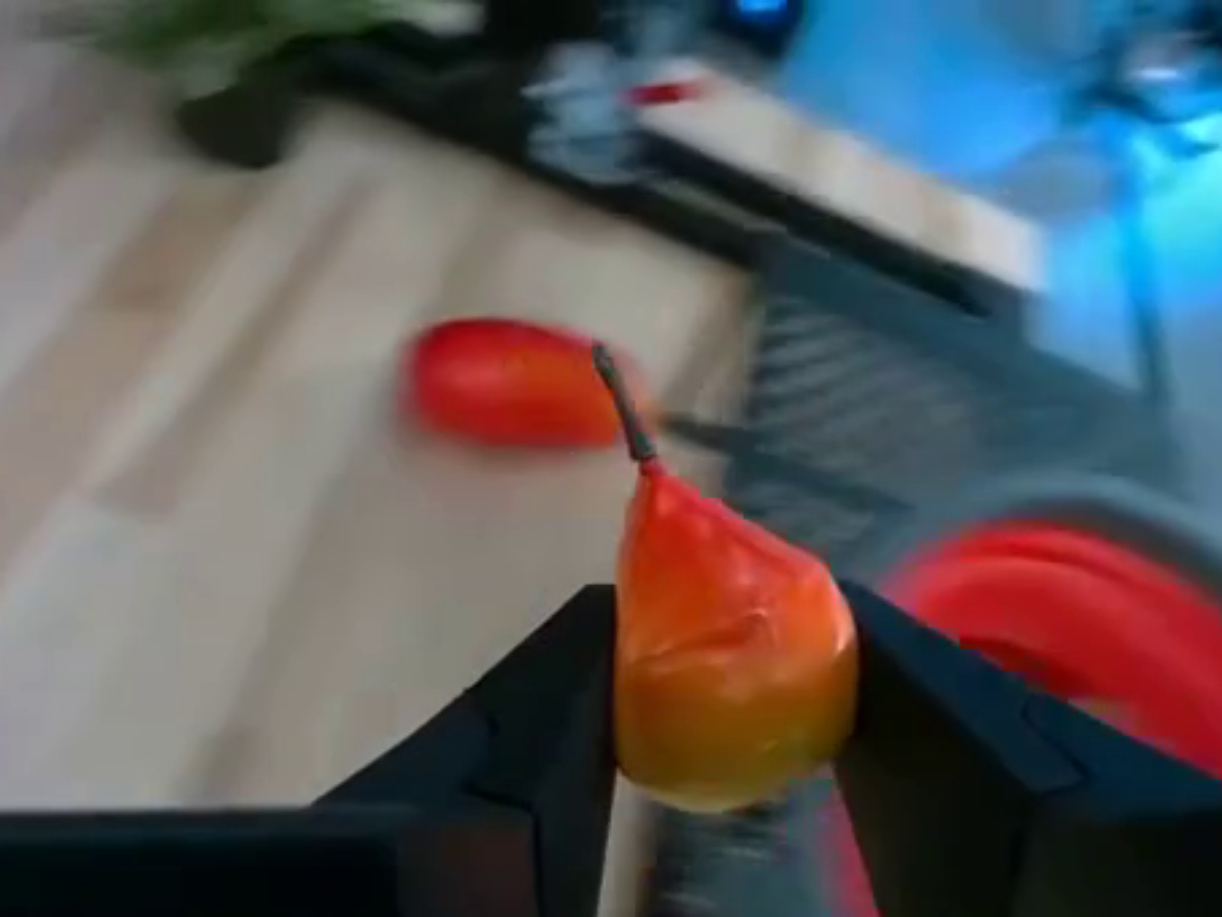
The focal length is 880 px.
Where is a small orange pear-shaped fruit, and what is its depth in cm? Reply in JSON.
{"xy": [731, 612], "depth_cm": 8.8}
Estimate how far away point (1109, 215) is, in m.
2.374
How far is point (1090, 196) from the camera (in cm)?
238.8
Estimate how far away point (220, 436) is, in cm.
38.4
